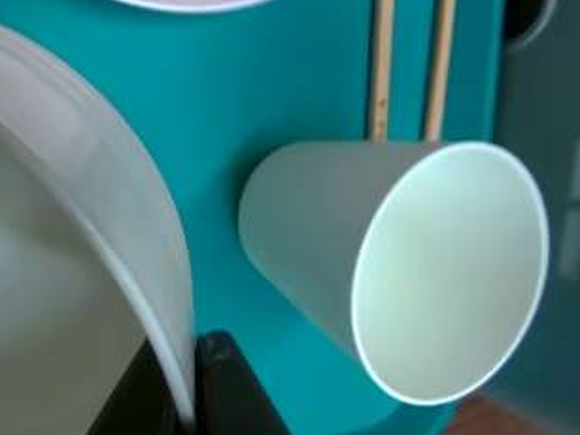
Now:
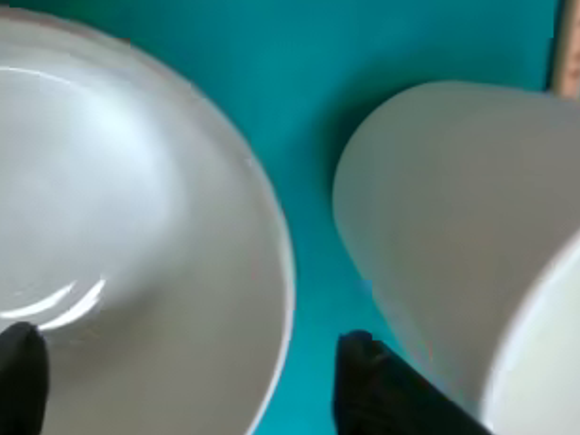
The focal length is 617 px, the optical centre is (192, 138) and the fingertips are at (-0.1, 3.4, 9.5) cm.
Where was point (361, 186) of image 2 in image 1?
[262, 207]
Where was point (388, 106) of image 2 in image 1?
[269, 159]
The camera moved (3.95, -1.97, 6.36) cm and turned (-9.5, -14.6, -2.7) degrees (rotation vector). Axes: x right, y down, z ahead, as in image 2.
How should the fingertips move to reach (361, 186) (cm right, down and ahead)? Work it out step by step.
Same point in image 1: (262, 207)
Lens distortion: small
Without the rotation = (262, 207) rotated by (9.5, 14.6, 2.7) degrees = (428, 112)
Parallax in y = 112 − 186 = -74 px
Pixels from centre = 112 − 138 = -26 px
Depth = (focal length × move down − pixels from centre × move ahead) ÷ parallax = (617 × (-1.97) − (-26) × 6.36) ÷ (-74) = (-1215.49 − (-165.36)) ÷ (-74) = -1050.13 ÷ (-74) = 14.2 cm
Right of the camera = (x − centre x) × depth ÷ focal length = (361 − 192) × 14.2 ÷ 617 = 3.9 cm
Down from the camera = (y − centre y) × depth ÷ focal length = (186 − 138) × 14.2 ÷ 617 = 1.1 cm
From the fingertips = (right, down, depth) − fingertips = (3.9, 1.1, 14.2) − (-0.1, 3.4, 9.5) = (4.0, -2.3, 4.7) cm
Would the fingertips close on that exact spot? no
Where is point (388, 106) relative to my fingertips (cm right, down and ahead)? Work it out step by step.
Same point in image 1: (269, 159)
Lens distortion: small
Without the rotation = (269, 159) rotated by (9.5, 14.6, 2.7) degrees = (441, 61)
Parallax in x = 441 − 388 = 53 px
Pixels from centre = 441 − 192 = 249 px
Depth = (focal length × move right − pixels from centre × move ahead) ÷ parallax = (617 × 3.95 − 249 × 6.36) ÷ 53 = (2437.15 − 1583.64) ÷ 53 = 853.51 ÷ 53 = 16.1 cm
Right of the camera = (x − centre x) × depth ÷ focal length = (388 − 192) × 16.1 ÷ 617 = 5.1 cm
Down from the camera = (y − centre y) × depth ÷ focal length = (106 − 138) × 16.1 ÷ 617 = -0.8 cm
From the fingertips = (right, down, depth) − fingertips = (5.1, -0.8, 16.1) − (-0.1, 3.4, 9.5) = (5.2, -4.2, 6.6) cm
Would the fingertips close on that exact spot? no
